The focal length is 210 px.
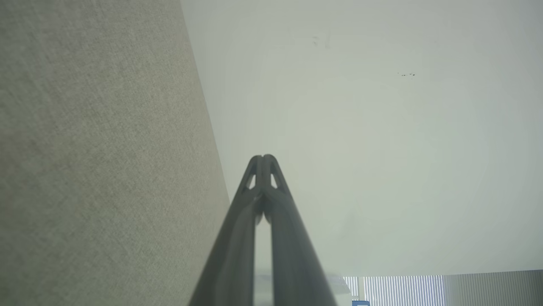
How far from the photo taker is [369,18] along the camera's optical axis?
19.54 inches

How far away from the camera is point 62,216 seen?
12.9cm

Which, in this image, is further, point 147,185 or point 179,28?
point 179,28

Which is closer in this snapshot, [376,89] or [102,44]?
[102,44]

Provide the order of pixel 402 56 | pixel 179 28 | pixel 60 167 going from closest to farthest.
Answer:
1. pixel 60 167
2. pixel 179 28
3. pixel 402 56

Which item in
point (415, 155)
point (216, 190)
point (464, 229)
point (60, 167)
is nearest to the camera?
point (60, 167)

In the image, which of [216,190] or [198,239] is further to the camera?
[216,190]

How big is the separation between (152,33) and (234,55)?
1.081 feet

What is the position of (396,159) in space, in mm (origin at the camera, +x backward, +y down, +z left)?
(-692, 50, -423)

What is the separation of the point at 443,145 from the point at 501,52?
289 millimetres

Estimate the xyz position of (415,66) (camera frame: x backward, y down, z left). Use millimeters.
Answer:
(-545, -206, -386)

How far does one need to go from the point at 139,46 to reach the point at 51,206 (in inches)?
6.37

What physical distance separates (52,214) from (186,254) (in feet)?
0.65

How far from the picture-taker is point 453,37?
49.9 centimetres

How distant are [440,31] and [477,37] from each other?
3.87 inches

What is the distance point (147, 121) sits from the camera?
0.713ft

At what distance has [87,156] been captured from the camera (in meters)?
0.15

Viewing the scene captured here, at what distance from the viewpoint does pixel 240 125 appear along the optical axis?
0.66m

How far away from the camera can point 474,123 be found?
0.61m

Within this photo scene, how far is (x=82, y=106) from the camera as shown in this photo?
14.5 cm

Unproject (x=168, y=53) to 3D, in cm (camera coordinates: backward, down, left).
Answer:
(-26.7, -11.6, 13.1)

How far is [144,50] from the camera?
0.22m
